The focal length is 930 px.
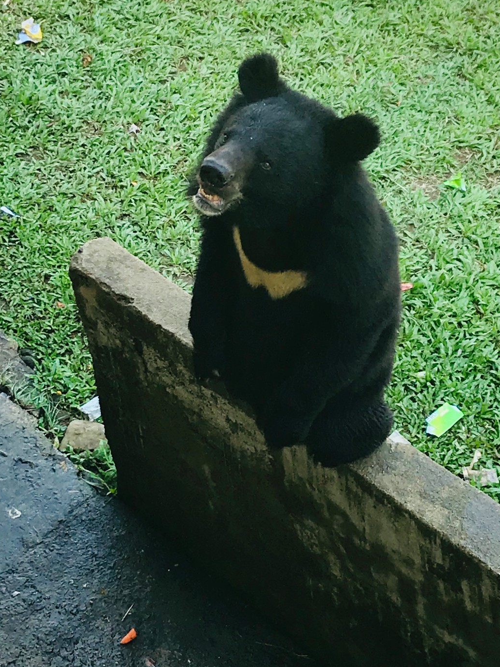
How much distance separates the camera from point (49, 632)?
314 centimetres

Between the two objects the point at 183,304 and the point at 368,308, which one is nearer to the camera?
the point at 368,308

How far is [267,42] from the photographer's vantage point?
18.1ft

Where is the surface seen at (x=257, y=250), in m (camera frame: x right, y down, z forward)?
(0.02, -0.21, 2.40)

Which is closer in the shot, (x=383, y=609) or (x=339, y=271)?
(x=339, y=271)

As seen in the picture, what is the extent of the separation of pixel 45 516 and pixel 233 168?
1.81m

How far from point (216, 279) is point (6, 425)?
4.94ft

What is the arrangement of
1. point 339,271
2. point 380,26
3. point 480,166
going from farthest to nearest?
point 380,26, point 480,166, point 339,271

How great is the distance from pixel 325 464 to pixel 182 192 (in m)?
2.40

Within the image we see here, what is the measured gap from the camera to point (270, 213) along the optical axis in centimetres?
222

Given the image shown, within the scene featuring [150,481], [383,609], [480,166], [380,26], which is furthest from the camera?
[380,26]

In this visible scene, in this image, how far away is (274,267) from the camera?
241 centimetres

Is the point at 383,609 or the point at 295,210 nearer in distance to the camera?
the point at 295,210

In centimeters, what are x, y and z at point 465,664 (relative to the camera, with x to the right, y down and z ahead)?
(57, 87, 248)

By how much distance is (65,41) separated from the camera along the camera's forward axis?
5.55 meters

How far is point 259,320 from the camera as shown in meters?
2.52

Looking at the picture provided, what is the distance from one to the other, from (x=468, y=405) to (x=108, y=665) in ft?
5.44

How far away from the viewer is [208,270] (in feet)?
8.41

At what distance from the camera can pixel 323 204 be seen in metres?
2.24

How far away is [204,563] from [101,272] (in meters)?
1.15

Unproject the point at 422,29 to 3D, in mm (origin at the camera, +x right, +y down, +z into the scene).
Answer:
(1072, -1887, 5614)

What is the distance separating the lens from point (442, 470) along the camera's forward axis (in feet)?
7.85

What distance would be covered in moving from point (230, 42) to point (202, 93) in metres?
0.57
